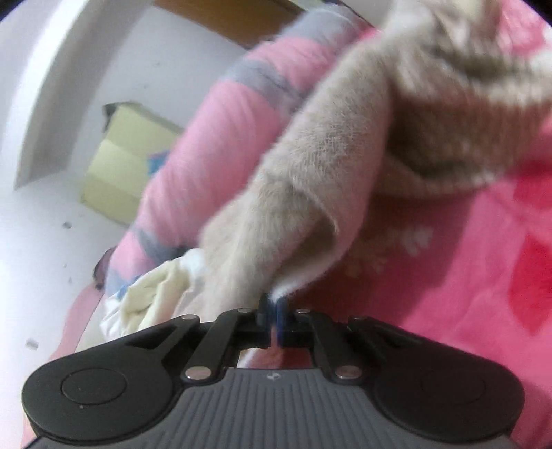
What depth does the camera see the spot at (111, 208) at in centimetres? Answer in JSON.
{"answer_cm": 219}

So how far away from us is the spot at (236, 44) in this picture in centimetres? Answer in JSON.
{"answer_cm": 198}

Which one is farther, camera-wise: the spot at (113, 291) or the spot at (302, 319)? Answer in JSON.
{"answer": "spot at (113, 291)"}

